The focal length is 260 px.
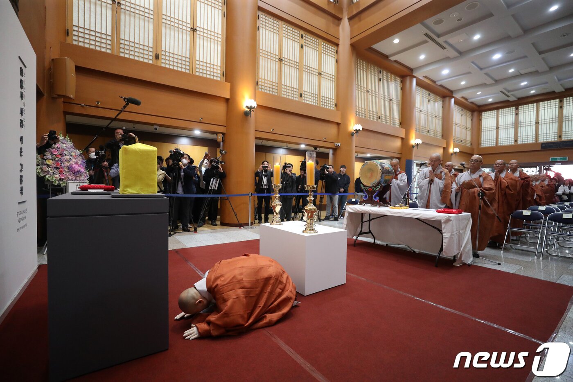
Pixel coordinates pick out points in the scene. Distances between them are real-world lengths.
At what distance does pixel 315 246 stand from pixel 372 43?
8.45 metres

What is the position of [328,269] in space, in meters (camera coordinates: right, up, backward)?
(0.43, -0.79, -2.67)

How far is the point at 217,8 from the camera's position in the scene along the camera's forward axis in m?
6.39

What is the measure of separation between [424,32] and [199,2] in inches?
273

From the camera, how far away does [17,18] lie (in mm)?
2285

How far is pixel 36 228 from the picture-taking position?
9.41ft

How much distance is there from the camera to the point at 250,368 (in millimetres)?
1461

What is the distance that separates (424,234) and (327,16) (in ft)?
24.8

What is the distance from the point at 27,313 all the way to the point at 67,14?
522cm

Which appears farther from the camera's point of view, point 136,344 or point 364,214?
point 364,214

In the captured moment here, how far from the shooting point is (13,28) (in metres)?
2.18

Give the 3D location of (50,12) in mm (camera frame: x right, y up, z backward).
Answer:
(-3836, 2908, -4305)

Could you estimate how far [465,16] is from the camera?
784 cm

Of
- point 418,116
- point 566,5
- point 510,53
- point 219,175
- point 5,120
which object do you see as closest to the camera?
point 5,120

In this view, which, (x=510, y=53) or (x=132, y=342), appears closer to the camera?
(x=132, y=342)

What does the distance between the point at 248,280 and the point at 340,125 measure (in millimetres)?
7799

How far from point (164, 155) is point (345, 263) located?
24.0 ft

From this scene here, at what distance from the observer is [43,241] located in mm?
3959

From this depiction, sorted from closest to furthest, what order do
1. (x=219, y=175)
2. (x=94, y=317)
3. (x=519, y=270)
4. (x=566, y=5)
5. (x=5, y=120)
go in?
1. (x=94, y=317)
2. (x=5, y=120)
3. (x=519, y=270)
4. (x=219, y=175)
5. (x=566, y=5)

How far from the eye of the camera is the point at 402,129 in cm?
1098

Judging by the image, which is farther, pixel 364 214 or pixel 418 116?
pixel 418 116

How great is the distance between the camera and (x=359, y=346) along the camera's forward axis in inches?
66.6

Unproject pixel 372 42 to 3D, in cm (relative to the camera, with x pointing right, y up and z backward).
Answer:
(278, 478, -854)
